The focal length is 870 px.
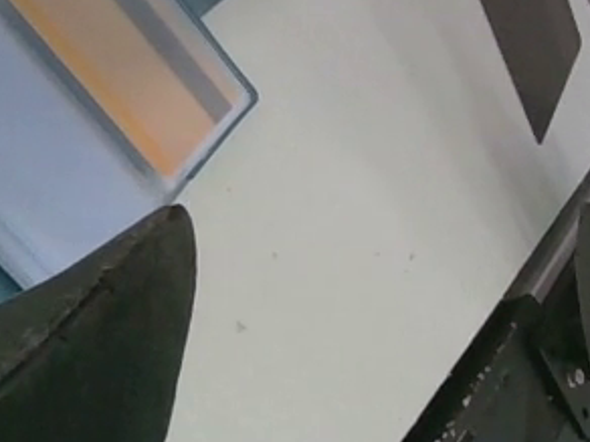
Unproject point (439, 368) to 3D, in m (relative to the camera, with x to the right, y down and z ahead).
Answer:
(0.070, 0.069, 0.418)

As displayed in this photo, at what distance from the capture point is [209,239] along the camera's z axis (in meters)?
0.340

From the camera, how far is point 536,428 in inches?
17.88

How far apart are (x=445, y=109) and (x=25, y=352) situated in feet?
1.381

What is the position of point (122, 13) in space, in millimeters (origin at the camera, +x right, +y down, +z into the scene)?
(-63, -77, 321)

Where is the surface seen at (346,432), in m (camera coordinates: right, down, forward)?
(0.022, 0.085, 0.364)

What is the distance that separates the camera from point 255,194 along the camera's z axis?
0.363 m

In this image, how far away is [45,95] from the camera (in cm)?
28.9

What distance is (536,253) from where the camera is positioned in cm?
51.5

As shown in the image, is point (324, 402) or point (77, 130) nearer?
point (77, 130)

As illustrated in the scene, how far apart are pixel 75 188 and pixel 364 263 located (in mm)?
156

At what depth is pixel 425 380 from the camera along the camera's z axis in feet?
1.337

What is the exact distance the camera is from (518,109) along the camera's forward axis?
1.808ft

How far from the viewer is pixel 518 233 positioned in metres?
0.505

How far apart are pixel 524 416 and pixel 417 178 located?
5.30 inches

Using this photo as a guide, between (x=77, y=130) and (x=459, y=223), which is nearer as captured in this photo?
(x=77, y=130)

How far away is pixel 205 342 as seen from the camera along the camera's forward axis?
326 mm

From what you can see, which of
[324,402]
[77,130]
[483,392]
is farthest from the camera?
[483,392]

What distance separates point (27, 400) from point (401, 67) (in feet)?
1.320

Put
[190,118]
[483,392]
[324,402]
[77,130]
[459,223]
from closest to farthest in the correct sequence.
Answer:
[77,130]
[190,118]
[324,402]
[483,392]
[459,223]

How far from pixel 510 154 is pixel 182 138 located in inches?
10.34

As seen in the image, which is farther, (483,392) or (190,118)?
(483,392)

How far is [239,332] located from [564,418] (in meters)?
0.225
